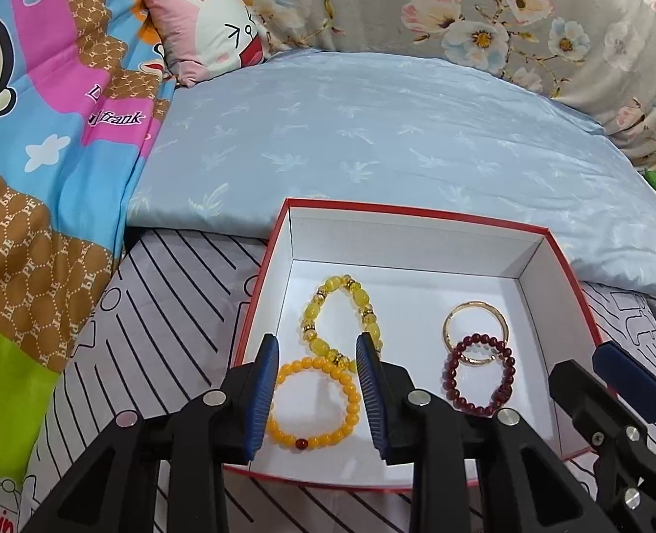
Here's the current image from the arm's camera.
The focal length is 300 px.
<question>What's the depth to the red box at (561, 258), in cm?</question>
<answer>Around 19.5 centimetres.</answer>
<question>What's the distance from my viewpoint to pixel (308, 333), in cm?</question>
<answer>Around 21.1 centimetres.</answer>
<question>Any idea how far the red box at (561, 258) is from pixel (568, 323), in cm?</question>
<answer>Around 5.4 centimetres.</answer>
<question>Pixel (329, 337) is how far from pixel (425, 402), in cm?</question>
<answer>Around 14.1 centimetres.</answer>
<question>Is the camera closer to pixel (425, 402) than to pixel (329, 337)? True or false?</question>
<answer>True.</answer>
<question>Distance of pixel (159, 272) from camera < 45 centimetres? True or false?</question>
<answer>True.</answer>
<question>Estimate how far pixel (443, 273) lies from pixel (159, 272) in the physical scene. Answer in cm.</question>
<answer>Around 26.0 centimetres.</answer>
